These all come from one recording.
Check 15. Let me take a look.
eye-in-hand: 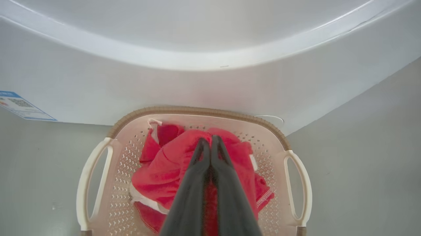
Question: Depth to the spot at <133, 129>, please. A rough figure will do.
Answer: 28 cm

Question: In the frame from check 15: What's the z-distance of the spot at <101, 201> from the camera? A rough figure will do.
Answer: 22 cm

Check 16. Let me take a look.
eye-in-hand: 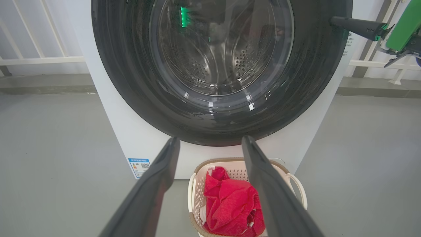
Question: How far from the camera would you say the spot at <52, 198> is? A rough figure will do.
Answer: 50 cm

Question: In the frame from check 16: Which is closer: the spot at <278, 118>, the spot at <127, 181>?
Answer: the spot at <278, 118>

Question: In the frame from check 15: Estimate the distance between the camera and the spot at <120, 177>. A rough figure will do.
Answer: 27 cm

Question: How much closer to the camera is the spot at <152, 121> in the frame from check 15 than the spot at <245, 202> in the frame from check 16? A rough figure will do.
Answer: 16 cm

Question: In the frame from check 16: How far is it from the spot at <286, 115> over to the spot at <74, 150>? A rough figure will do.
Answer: 84 cm

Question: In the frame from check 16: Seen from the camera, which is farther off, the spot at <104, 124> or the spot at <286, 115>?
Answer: the spot at <104, 124>

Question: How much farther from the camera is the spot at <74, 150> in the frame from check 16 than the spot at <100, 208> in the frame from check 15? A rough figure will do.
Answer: 45 cm

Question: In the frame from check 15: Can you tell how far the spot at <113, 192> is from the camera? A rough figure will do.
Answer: 25 cm

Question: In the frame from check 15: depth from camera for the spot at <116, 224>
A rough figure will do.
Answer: 22 cm

